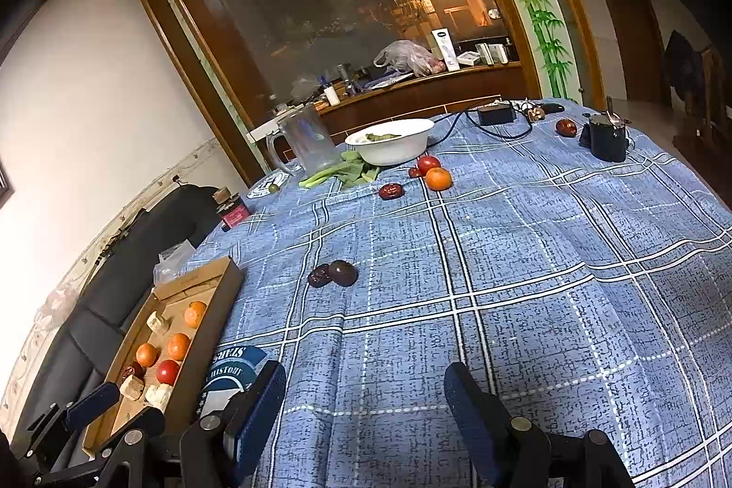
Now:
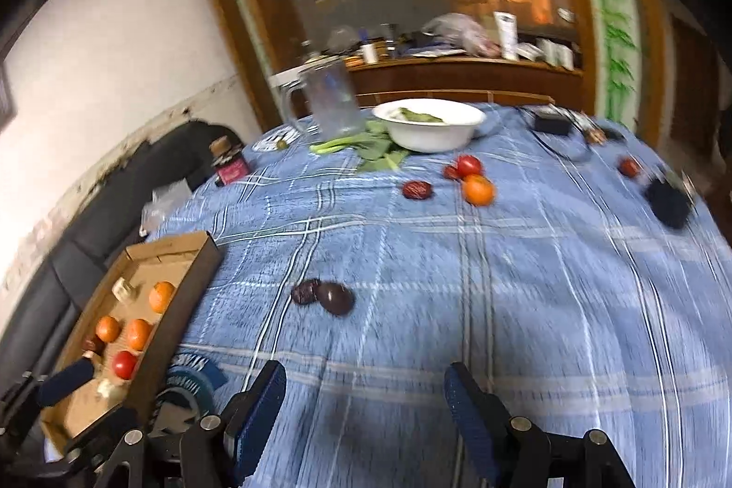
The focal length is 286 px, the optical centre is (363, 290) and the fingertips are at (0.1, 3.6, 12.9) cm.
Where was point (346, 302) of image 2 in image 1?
[352, 274]
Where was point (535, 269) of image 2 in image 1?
[491, 217]
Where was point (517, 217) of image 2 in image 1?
[472, 189]
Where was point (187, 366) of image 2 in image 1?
[228, 357]
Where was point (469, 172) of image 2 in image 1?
[428, 167]
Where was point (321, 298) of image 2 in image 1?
[332, 275]
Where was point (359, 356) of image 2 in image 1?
[368, 305]
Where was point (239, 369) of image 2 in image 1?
[274, 344]
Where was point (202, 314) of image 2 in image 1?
[234, 318]
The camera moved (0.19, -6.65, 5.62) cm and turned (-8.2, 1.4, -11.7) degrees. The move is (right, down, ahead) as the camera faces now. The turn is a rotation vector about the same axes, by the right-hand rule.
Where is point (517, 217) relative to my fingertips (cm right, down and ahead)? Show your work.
In image 1: (472, 189)
Lens distortion: noticeable, but triangulation still works here
With the camera's turn undone = (472, 189) rotated by (8.2, -1.4, 11.7) degrees = (493, 167)
Shift in y = 167 - 217 = -50 px
Pixels from centre = 167 - 290 = -123 px
Depth = (focal length * move down - pixels from centre * move ahead) / shift = (286 * (-6.65) - (-123) * 5.62) / (-50) = (-1901.9 - (-691.26)) / (-50) = -1210.64 / (-50) = 24.2 cm
Right of the camera ~ 14.9 cm
Down from the camera ~ -7.1 cm
Offset = (right, down, depth) - fingertips = (14.9, -7.1, 24.2) - (0.1, 3.6, 12.9) = (14.8, -10.7, 11.3) cm
Is that point where the fingertips would close? no
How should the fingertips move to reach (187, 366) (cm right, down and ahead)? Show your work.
In image 1: (228, 357)
Lens distortion: too large to triangulate
Estimated depth ~ 21.3 cm
Right of the camera ~ -15.7 cm
Down from the camera ~ 6.7 cm
Offset = (right, down, depth) - fingertips = (-15.7, 6.7, 21.3) - (0.1, 3.6, 12.9) = (-15.8, 3.1, 8.4) cm
Is that point where the fingertips would close? no
